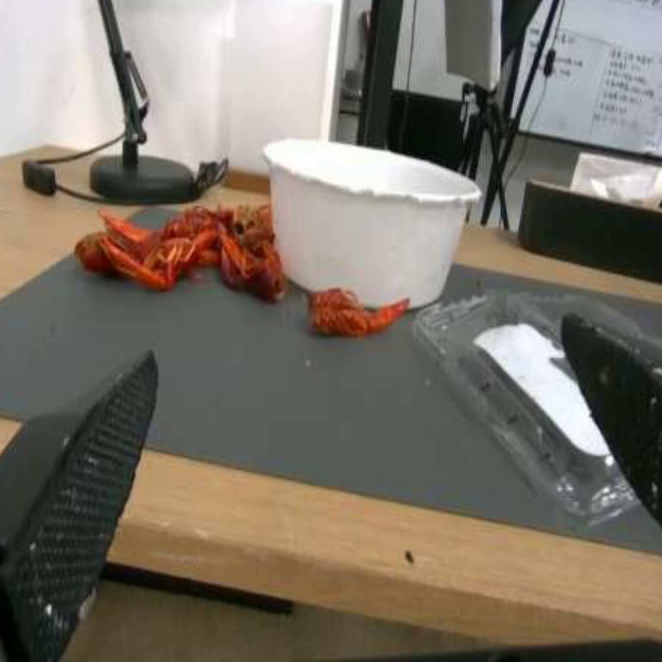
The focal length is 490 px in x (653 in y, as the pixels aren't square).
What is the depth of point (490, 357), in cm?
36.1
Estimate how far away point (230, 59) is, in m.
0.79
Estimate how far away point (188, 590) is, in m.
1.13
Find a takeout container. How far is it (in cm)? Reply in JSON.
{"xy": [367, 220], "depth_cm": 42.2}
